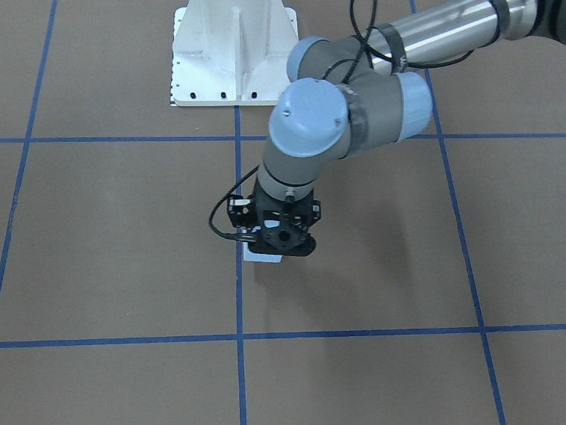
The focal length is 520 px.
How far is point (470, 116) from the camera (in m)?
1.057
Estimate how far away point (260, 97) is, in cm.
102.3
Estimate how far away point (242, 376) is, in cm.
81.2
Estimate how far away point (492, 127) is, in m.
1.036
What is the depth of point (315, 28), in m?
1.129
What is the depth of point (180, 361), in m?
0.814
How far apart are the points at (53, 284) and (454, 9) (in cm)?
73.6
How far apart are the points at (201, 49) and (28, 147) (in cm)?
38.9
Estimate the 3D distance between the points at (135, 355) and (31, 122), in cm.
52.0
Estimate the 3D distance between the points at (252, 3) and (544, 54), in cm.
67.2
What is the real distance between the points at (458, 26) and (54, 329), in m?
0.749
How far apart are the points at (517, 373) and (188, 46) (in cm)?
86.9
